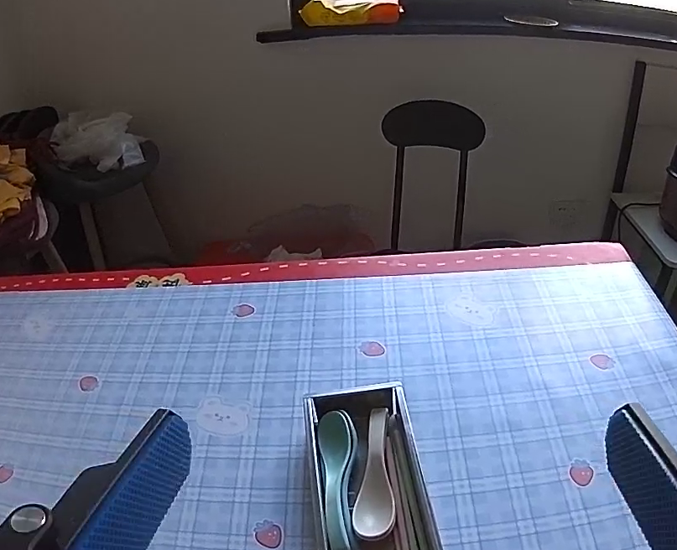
Input: Need to know if the spot at [281, 482] is further from the camera than the spot at [179, 62].
Output: no
Input: the depth at the spot at [424, 323]? Use a full sentence.
Output: The image puts the spot at [424, 323] at a depth of 0.62 m.
Input: What's the distance to the spot at [111, 206] from the camera position? Use a full sentence.
Output: The range from the camera to the spot at [111, 206] is 1.40 m.
